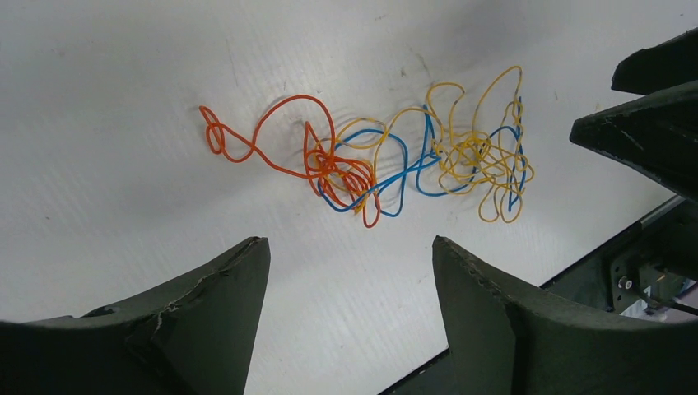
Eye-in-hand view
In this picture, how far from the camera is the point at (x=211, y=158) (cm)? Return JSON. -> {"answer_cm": 20.9}
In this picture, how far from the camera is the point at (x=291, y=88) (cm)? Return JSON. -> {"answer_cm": 21.5}
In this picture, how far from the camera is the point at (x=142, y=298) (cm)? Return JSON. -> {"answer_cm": 8.5}
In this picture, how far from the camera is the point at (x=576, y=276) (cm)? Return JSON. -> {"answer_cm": 35.8}
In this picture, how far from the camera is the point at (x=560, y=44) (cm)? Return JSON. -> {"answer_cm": 27.6}
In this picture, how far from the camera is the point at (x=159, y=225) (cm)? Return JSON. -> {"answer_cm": 20.8}
